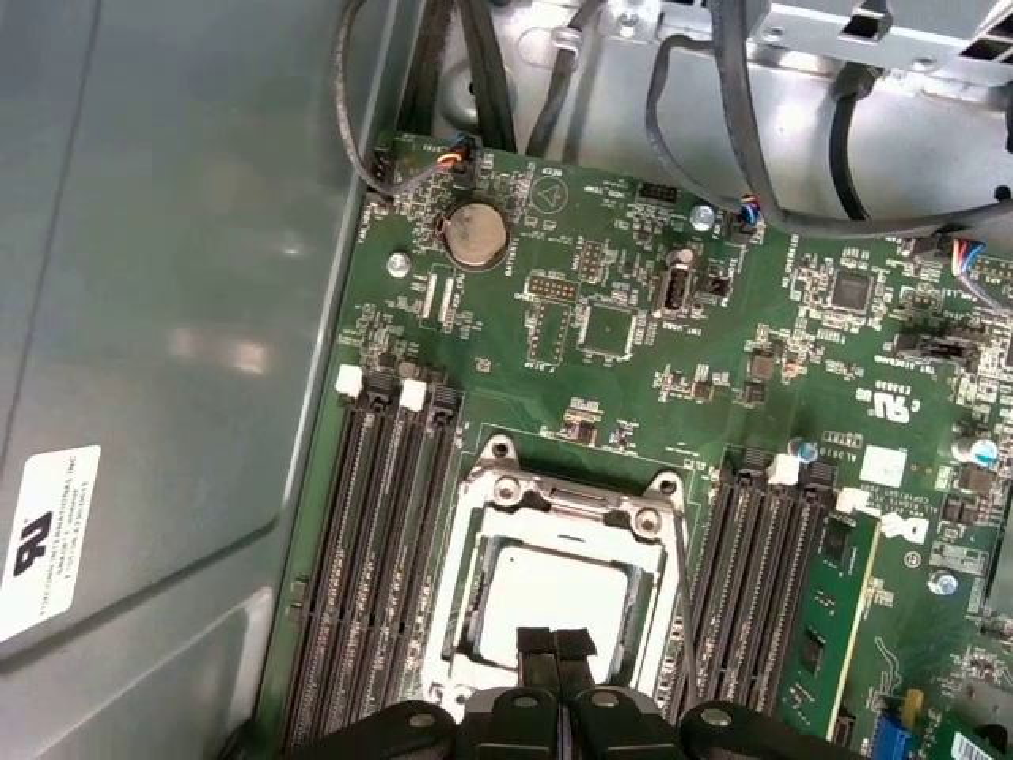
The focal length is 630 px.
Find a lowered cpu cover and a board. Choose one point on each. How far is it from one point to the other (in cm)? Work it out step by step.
Lowered cpu cover: pixel (562, 504), depth ≈ 19.9 cm
Board: pixel (524, 382), depth ≈ 20.6 cm
Gap in the image plane ≈ 4.1 cm
Depth gap = 20.6 − 19.9 = 0.7 cm
Total distance = √(gap in the image plane² + depth gap²) = √(4.1² + 0.7²) = 4.2 cm
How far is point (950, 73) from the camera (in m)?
0.209
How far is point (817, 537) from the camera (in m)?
0.194
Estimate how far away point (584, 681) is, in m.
0.119
